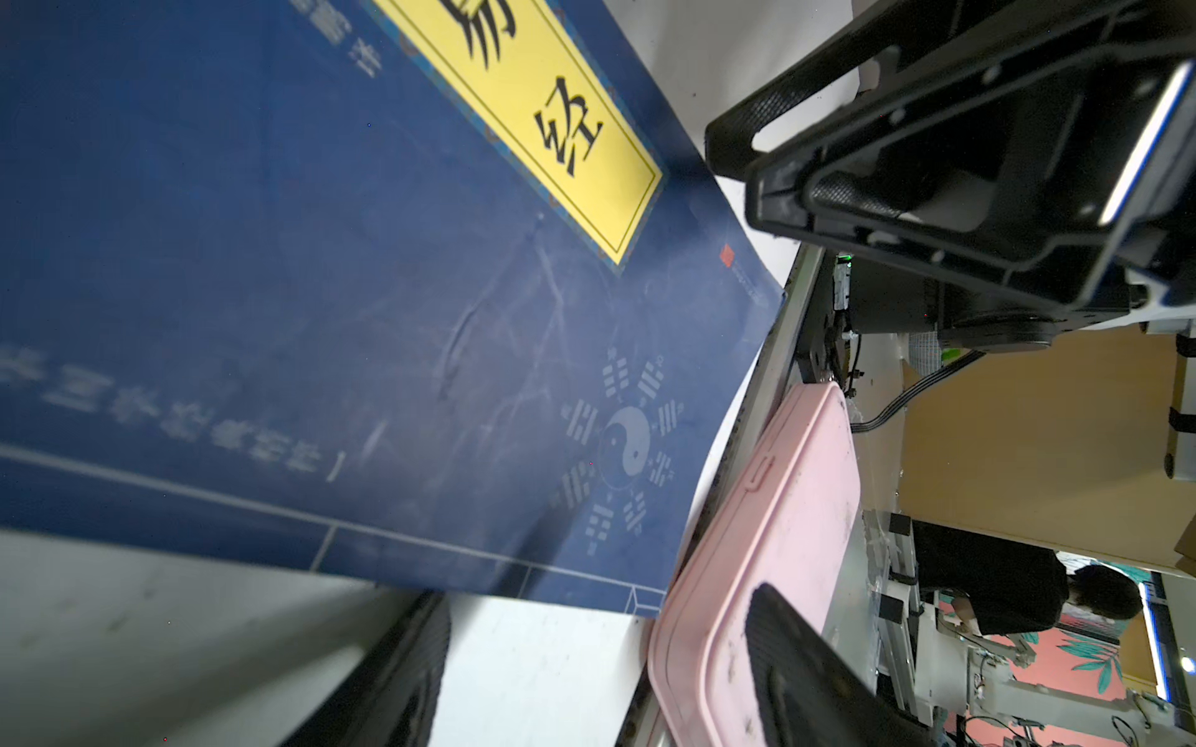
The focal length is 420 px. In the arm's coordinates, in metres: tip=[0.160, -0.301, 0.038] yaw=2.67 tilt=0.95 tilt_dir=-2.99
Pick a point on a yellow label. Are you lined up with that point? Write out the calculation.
Yellow label: pixel (500, 48)
Spot straight below the gripper: (542, 583)
Error right in the picture ≈ -0.020 m
Error up in the picture ≈ 0.111 m
Picture right, in the arm's axes = (cos(yaw), sin(yaw)) = (cos(2.67), sin(2.67)) = (-0.891, 0.454)
Picture up, in the arm's axes = (-sin(yaw), cos(yaw)) = (-0.454, -0.891)
Move = error right × picture right + error up × picture up = -0.020 × (-0.891, 0.454) + 0.111 × (-0.454, -0.891) = (-0.033, -0.108) m
New position = tip + move = (0.160, -0.301) + (-0.033, -0.108) = (0.127, -0.409) m
Length of the move = √((-0.033)² + (-0.108)²) = 0.113 m
Lined up (within 0.02 m)? 0.113 ≥ 0.02, so no
